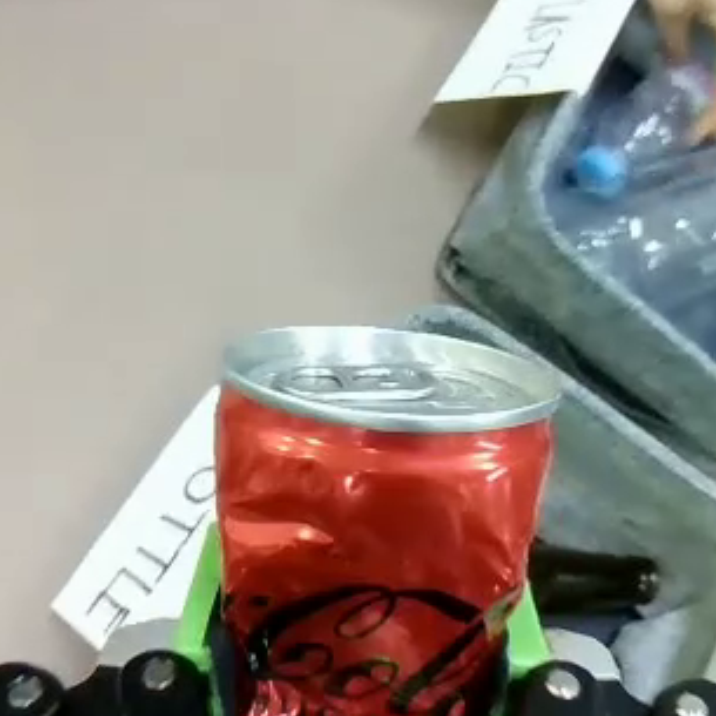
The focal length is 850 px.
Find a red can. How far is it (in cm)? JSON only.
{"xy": [381, 454], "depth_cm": 11.4}
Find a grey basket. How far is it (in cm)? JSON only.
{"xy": [534, 261], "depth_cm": 40.6}
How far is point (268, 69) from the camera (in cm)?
49.7
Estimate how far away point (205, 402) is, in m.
0.405
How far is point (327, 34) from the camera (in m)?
0.515
